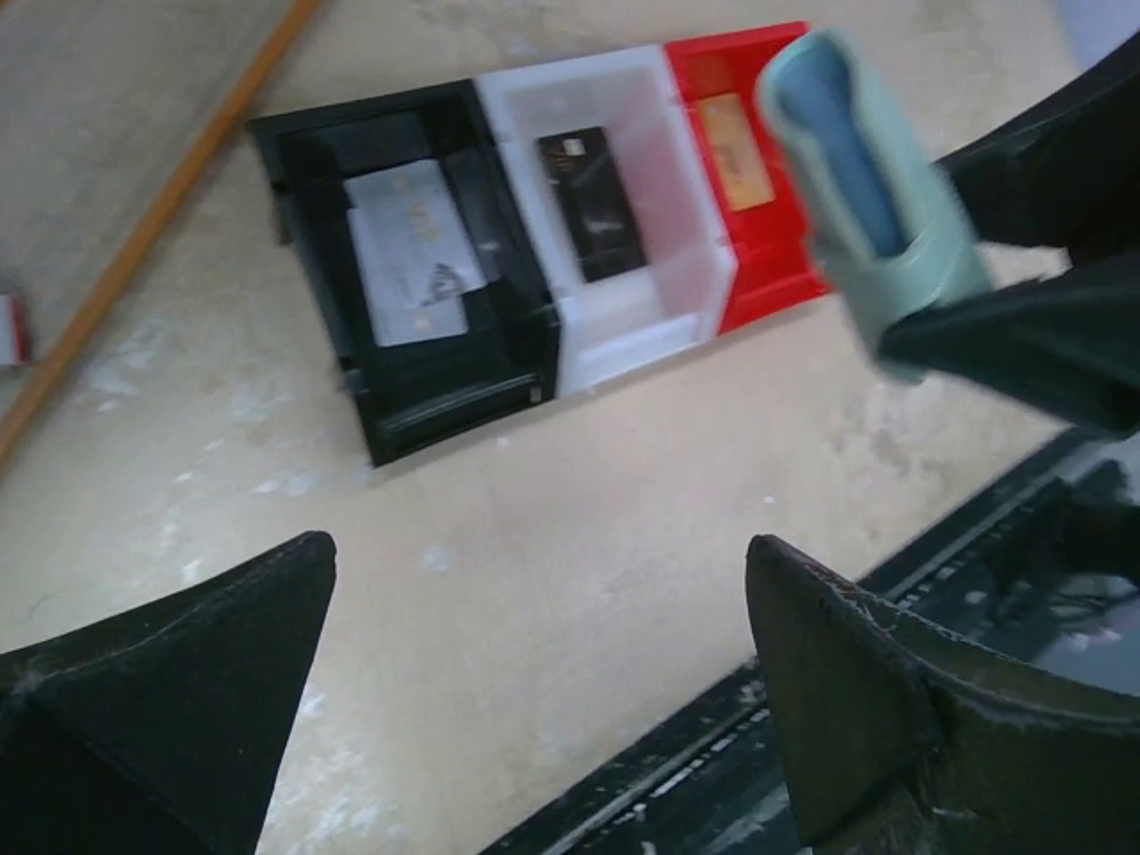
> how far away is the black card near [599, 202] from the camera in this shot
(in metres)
0.476 metres.
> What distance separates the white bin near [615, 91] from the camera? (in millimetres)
That's 432 millimetres.
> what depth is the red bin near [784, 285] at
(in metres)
Depth: 0.481 metres.
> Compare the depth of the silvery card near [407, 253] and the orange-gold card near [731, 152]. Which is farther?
My answer is the orange-gold card.
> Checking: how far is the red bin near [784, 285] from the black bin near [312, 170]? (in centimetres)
Roughly 31.1 centimetres.
